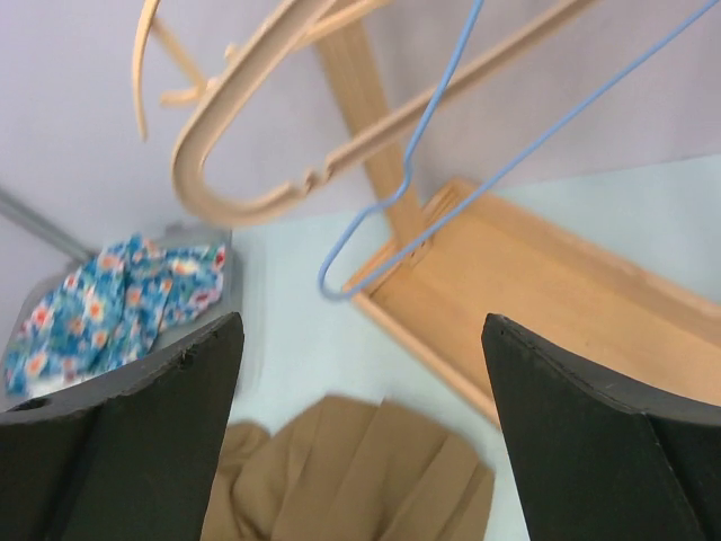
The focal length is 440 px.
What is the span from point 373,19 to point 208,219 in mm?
352

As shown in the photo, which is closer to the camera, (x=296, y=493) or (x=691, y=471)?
(x=691, y=471)

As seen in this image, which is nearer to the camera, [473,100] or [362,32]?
[362,32]

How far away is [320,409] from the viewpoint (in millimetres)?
568

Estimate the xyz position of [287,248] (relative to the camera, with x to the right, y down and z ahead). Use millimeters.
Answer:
(-133, -42, 756)

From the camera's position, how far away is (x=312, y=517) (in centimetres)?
47.9

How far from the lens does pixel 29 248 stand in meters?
0.83

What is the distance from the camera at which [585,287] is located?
0.54m

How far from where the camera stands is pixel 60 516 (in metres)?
0.07

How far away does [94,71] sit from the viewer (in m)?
0.56

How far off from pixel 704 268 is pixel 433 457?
15.28 inches

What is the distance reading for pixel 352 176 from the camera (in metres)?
0.68

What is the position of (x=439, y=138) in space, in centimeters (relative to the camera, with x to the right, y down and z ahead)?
(10.3, -18.6, 60.8)

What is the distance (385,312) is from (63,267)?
27.73 inches

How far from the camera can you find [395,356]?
0.59 meters

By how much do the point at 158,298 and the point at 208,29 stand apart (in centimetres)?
44.9

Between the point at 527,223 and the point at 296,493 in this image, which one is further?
the point at 527,223
